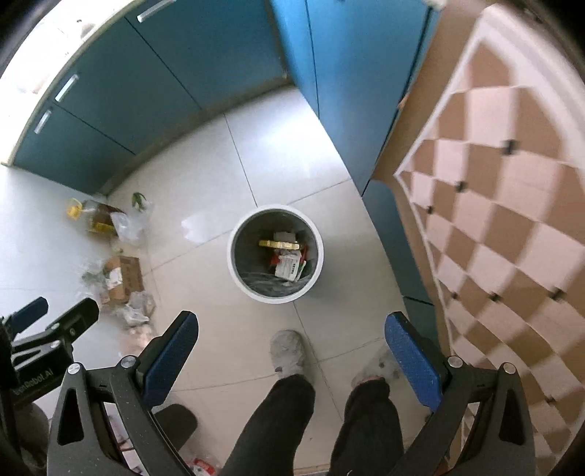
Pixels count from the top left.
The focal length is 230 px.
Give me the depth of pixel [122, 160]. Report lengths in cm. 83.9cm
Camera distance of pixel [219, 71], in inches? 25.9in
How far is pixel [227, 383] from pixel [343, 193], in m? 0.898m
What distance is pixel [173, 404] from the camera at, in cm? 81.6cm
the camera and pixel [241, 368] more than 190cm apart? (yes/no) no
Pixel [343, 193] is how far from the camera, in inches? 31.3in
